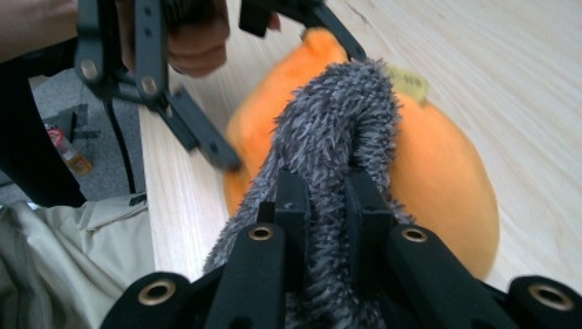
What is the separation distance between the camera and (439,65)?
0.939ft

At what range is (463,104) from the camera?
254 millimetres

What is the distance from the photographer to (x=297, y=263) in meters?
0.074

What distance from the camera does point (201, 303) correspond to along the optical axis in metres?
0.063

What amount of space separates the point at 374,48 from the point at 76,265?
0.362 metres

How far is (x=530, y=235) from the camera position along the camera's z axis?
0.609ft

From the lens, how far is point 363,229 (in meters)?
0.071

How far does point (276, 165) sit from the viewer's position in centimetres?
9.2

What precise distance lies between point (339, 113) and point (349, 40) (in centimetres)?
7.5

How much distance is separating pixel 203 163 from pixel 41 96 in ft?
5.233

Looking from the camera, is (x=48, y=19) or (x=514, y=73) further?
(x=514, y=73)

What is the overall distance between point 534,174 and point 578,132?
0.061 m

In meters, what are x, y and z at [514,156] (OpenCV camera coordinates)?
(0.166, -0.006, 0.220)

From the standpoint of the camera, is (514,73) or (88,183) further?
(88,183)

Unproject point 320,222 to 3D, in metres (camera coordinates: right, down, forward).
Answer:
(0.008, 0.016, 0.084)

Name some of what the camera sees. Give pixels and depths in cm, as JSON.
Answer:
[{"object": "grey fuzzy cloth", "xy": [336, 137], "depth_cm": 9.0}]

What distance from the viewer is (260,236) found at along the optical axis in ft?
0.225

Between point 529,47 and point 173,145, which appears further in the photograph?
point 529,47
